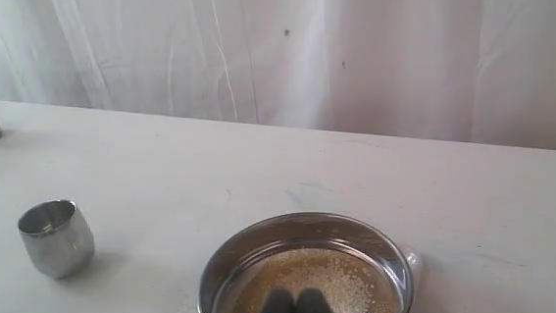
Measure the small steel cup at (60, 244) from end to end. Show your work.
Actual size ≈ 8.9 cm
Edges: (40, 204), (74, 273)
Size in the image = sqrt((74 - 40)^2 + (273 - 204)^2) = 77 px
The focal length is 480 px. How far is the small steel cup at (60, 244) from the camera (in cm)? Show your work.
Depth = focal length * actual size / size in the image = 480 * 8.9 / 77 = 55.5 cm
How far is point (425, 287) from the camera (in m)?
0.512
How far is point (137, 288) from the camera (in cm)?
55.8
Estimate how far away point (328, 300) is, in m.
0.495
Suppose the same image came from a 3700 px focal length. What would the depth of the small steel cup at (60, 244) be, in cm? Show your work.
Depth = focal length * actual size / size in the image = 3700 * 8.9 / 77 = 427.7 cm
